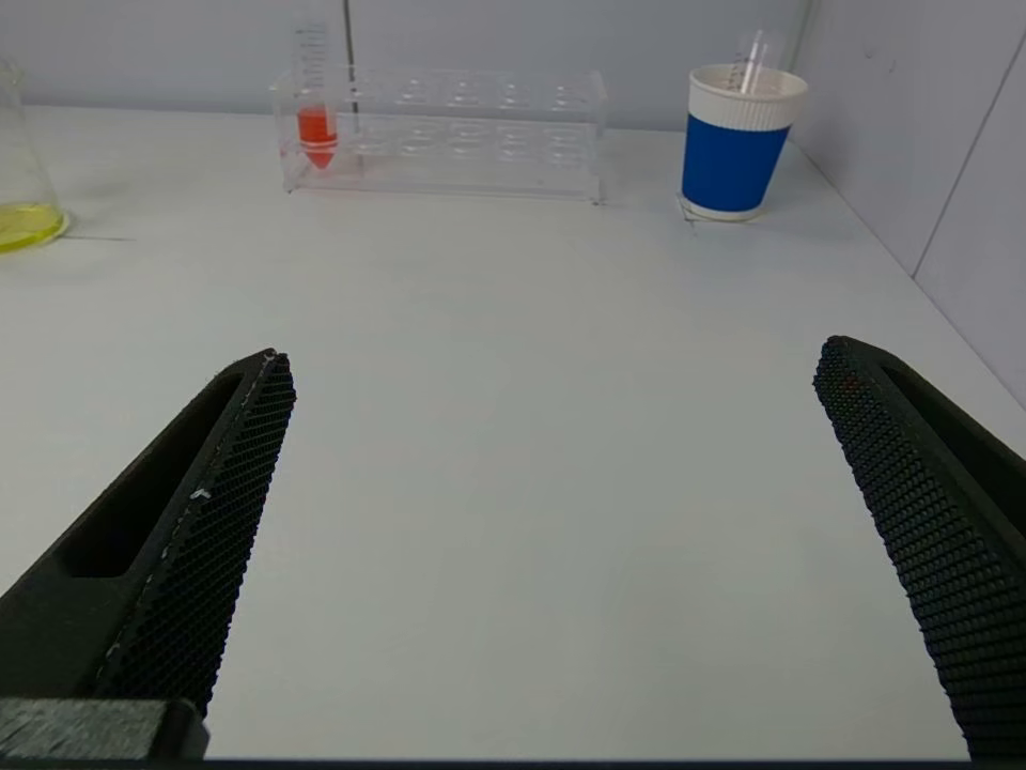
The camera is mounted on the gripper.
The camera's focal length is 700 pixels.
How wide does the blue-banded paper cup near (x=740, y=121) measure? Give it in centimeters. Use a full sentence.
To grasp the blue-banded paper cup near (x=740, y=121), the gripper must open about 6.4 cm.

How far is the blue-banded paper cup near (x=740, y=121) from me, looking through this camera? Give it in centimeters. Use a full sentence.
In this image, the depth of the blue-banded paper cup near (x=740, y=121) is roughly 45.2 cm.

